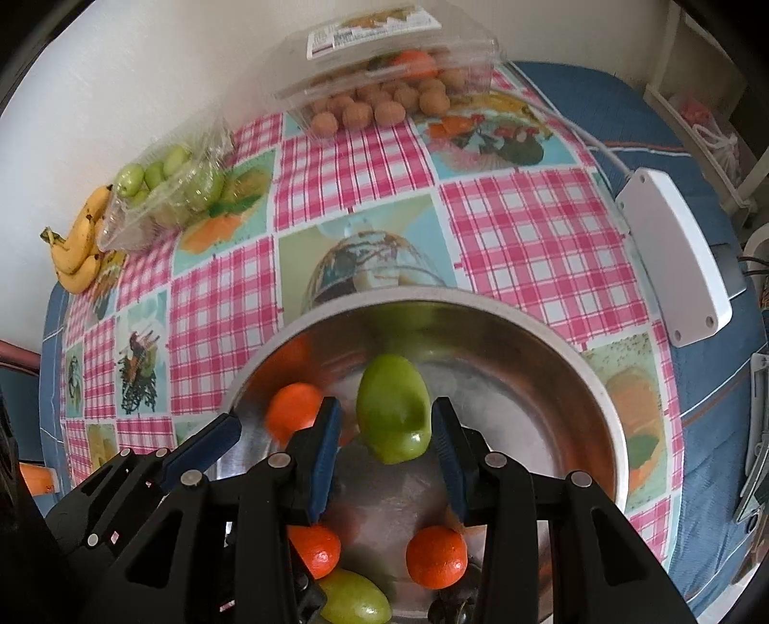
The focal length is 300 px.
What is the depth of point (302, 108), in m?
0.18
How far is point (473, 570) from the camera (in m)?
0.12
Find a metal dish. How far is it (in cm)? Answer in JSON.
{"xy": [514, 382], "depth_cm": 14.5}
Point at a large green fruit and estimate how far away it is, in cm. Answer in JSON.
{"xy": [393, 399], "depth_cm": 13.3}
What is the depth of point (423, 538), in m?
0.12
